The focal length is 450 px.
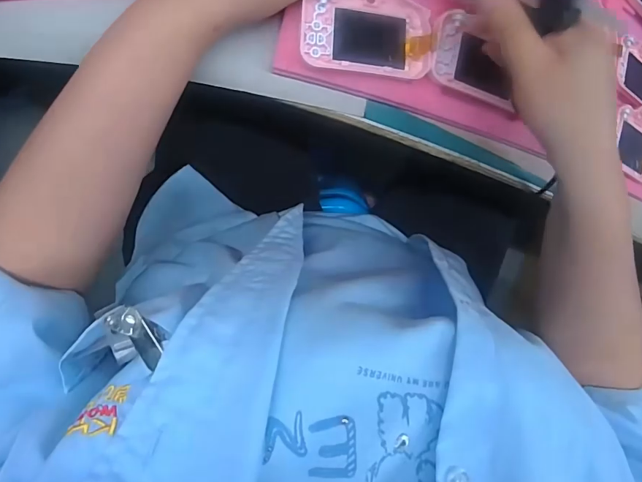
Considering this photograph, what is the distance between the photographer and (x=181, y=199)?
0.419 metres

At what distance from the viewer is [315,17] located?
0.249 metres

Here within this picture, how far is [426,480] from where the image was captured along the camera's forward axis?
16.6 cm

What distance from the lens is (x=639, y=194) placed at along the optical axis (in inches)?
12.95

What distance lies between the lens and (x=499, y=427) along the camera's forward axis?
0.575 feet

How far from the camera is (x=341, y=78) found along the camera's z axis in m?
0.264

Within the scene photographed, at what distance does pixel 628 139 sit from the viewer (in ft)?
1.034

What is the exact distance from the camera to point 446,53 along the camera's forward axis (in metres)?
0.269

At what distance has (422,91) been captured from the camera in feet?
0.904
